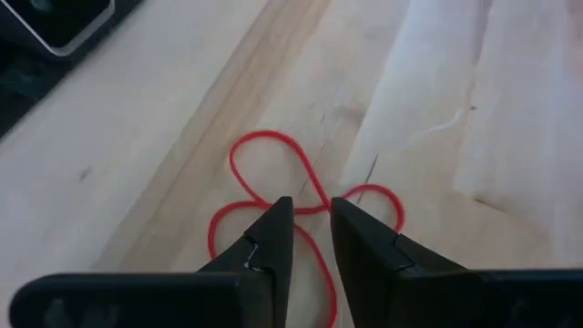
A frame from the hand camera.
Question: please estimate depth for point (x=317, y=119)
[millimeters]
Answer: Roughly 139 millimeters

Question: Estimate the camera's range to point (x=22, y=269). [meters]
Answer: Roughly 0.107 meters

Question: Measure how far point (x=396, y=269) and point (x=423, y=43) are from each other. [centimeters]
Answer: Roughly 14.5 centimeters

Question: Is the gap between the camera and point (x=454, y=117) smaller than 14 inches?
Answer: Yes

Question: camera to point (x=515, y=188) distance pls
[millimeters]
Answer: Roughly 129 millimeters

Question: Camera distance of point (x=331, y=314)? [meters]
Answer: Roughly 0.105 meters

